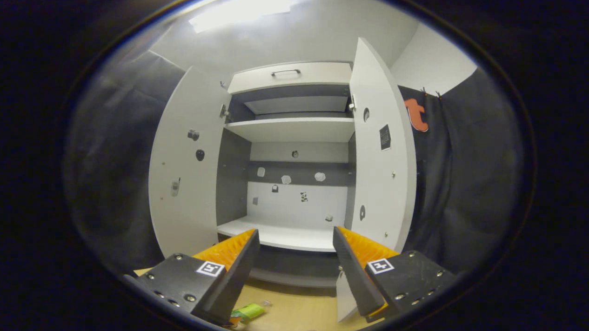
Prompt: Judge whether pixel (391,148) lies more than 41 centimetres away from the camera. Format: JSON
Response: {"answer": false}

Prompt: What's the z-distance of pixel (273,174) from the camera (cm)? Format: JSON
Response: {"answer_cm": 69}

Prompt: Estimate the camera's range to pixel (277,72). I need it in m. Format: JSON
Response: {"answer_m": 0.47}

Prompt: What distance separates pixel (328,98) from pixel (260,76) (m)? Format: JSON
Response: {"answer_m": 0.30}

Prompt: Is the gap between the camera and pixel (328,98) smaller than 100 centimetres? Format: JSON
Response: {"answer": true}

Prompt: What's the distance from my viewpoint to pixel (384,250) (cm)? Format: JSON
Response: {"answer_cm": 8}

